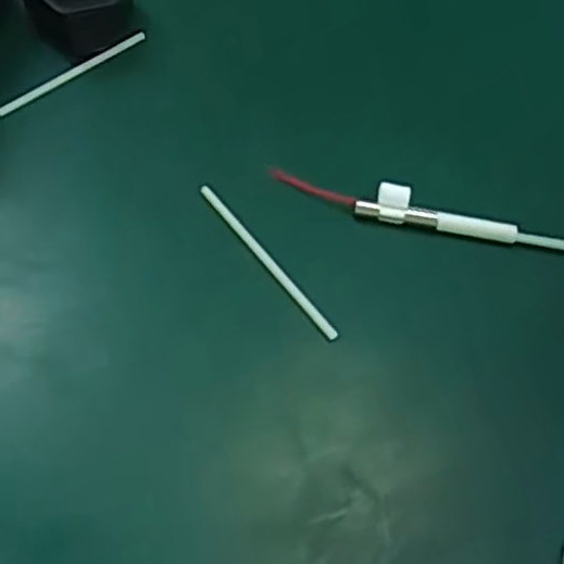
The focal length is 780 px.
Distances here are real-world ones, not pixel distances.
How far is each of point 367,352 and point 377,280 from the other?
2.5cm

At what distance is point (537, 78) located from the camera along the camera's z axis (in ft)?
1.03

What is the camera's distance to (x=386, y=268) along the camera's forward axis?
0.24 m

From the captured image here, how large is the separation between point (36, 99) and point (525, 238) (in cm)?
15.8

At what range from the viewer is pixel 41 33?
25.7 cm

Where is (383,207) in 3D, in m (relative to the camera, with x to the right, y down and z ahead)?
(0.029, -0.022, 0.226)

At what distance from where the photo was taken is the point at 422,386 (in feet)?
0.82

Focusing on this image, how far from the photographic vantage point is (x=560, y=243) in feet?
0.74

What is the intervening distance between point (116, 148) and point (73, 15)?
4.7 cm

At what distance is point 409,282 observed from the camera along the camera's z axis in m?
0.24

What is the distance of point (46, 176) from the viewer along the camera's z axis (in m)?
0.26

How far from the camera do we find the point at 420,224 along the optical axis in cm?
22.8

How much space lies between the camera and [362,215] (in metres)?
0.23

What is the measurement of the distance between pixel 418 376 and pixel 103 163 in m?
0.13

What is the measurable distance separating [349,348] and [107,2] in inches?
5.50

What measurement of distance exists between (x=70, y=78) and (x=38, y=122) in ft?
0.06

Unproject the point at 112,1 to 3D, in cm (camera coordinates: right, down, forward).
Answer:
(-5.7, -9.5, 25.2)

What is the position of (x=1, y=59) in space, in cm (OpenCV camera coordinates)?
(-9.6, -7.6, 25.3)
